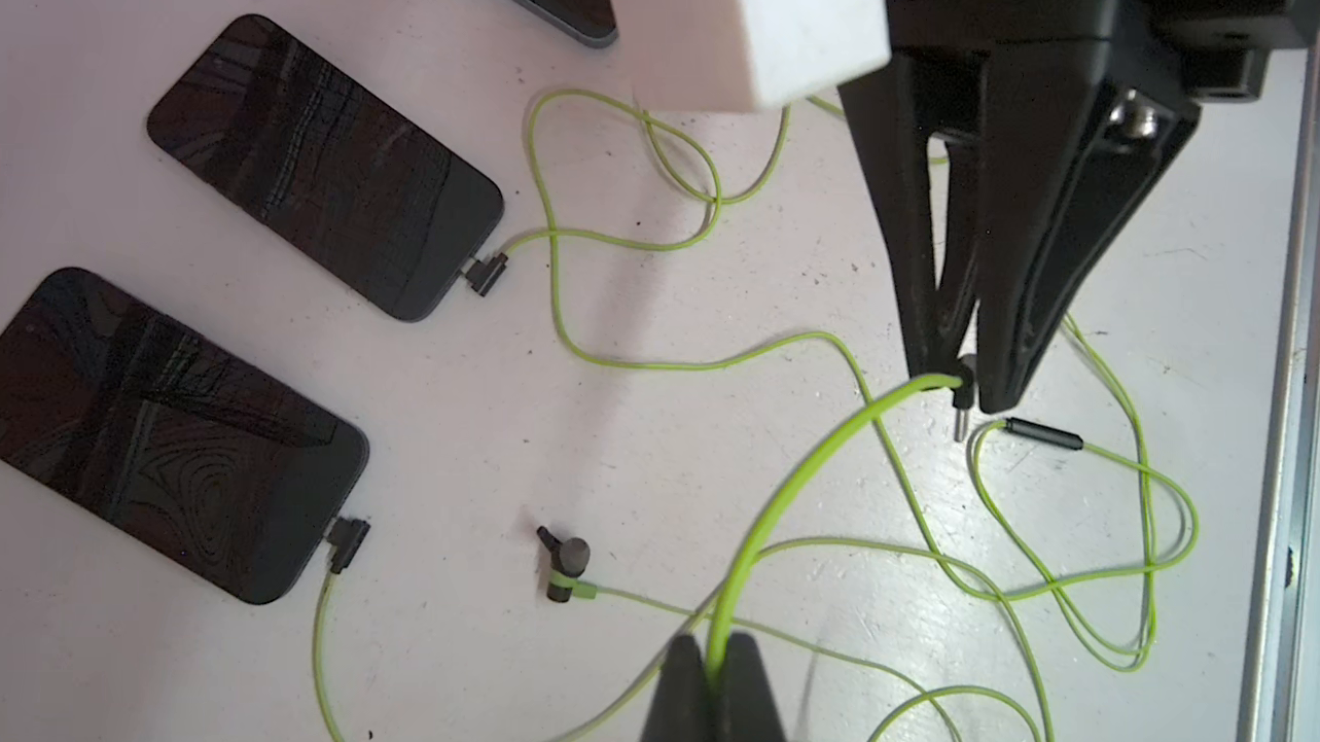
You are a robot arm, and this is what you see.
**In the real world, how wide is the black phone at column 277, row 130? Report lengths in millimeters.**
Approx. 71 mm.

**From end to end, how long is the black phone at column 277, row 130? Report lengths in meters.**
Approx. 0.149 m.

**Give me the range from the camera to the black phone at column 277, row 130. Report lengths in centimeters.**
Approx. 30.9 cm.

